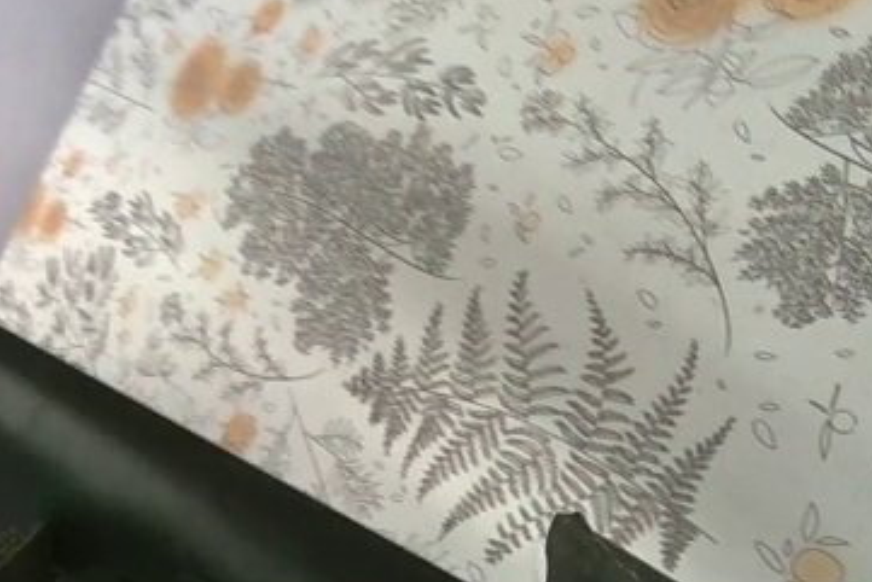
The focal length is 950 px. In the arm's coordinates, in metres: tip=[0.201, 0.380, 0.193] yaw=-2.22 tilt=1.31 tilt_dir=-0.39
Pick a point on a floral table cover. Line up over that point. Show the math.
Floral table cover: at (508, 179)
Where the gripper would land: (298, 547)
Gap right in the picture ≈ -0.056 m, ignoring height (the point only appears right of the landing spot because of the viewpoint)
Gap up in the picture ≈ 0.175 m
Picture right, in the arm's axes = (cos(yaw), sin(yaw)) = (cos(-2.22), sin(-2.22)) = (-0.605, -0.797)
Picture up, in the arm's axes = (-sin(yaw), cos(yaw)) = (0.797, -0.605)
Move = gap right × picture right + gap up × picture up = -0.056 × (-0.605, -0.797) + 0.175 × (0.797, -0.605) = (0.173, -0.061) m
New position = tip + move = (0.201, 0.380) + (0.173, -0.061) = (0.374, 0.319) m
Distance to move = √(0.173² + (-0.061)²) = 0.183 m
Already lined up (within 0.02 m)? 0.183 ≥ 0.02, so no
